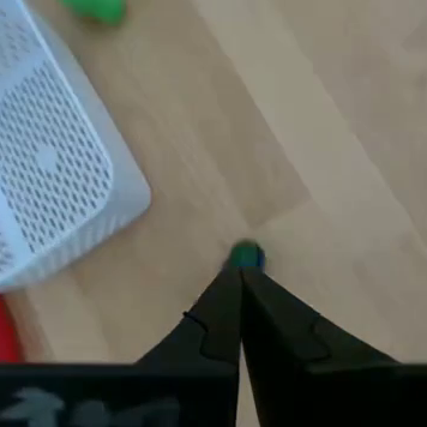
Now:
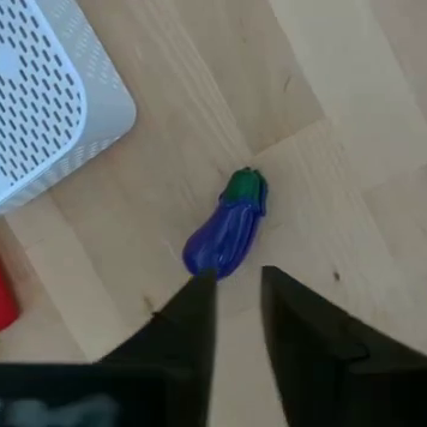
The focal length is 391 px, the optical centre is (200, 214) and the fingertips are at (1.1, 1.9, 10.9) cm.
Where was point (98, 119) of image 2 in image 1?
[120, 193]
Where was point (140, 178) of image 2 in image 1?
[152, 252]
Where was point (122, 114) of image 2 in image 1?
[139, 195]
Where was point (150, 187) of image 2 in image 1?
[160, 260]
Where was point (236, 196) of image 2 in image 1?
[238, 260]
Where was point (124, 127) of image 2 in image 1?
[140, 206]
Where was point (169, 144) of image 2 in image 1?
[178, 222]
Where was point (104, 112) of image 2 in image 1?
[126, 188]
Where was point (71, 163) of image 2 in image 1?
[94, 234]
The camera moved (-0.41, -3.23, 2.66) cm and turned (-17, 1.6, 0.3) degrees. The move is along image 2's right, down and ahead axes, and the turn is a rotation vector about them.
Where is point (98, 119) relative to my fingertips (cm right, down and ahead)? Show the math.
Same point in image 1: (120, 193)
Lens distortion: small
With the camera's turn undone = (120, 193) rotated by (17, -1.6, -0.3) degrees = (103, 71)
Disparity in y = 71 − 119 = -48 px
Pixels from centre = 71 − 214 = -143 px
Depth = (focal length × move down − pixels from centre × move ahead) ÷ disparity = (391 × (-3.23) − (-143) × 2.66) ÷ (-48) = (-1262.93 − (-380.38)) ÷ (-48) = -882.55 ÷ (-48) = 18.4 cm
Right of the camera = (x − centre x) × depth ÷ focal length = (98 − 200) × 18.4 ÷ 391 = -4.8 cm
Down from the camera = (y − centre y) × depth ÷ focal length = (119 − 214) × 18.4 ÷ 391 = -4.5 cm
From the fingertips = (right, down, depth) − fingertips = (-4.8, -4.5, 18.4) − (1.1, 1.9, 10.9) = (-5.9, -6.4, 7.5) cm
Between the fingers? no
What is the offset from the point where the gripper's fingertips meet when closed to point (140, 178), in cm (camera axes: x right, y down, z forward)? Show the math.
Same point in image 1: (152, 252)
Lens distortion: small
With the camera's turn undone = (152, 252) rotated by (17, -1.6, -0.3) degrees = (140, 135)
Disparity in y = 135 − 178 = -43 px
Pixels from centre = 135 − 214 = -79 px
Depth = (focal length × move down − pixels from centre × move ahead) ÷ disparity = (391 × (-3.23) − (-79) × 2.66) ÷ (-43) = (-1262.93 − (-210.14)) ÷ (-43) = -1052.79 ÷ (-43) = 24.5 cm
Right of the camera = (x − centre x) × depth ÷ focal length = (140 − 200) × 24.5 ÷ 391 = -3.8 cm
Down from the camera = (y − centre y) × depth ÷ focal length = (178 − 214) × 24.5 ÷ 391 = -2.3 cm
From the fingertips = (right, down, depth) − fingertips = (-3.8, -2.3, 24.5) − (1.1, 1.9, 10.9) = (-4.9, -4.2, 13.6) cm
Between the fingers? no
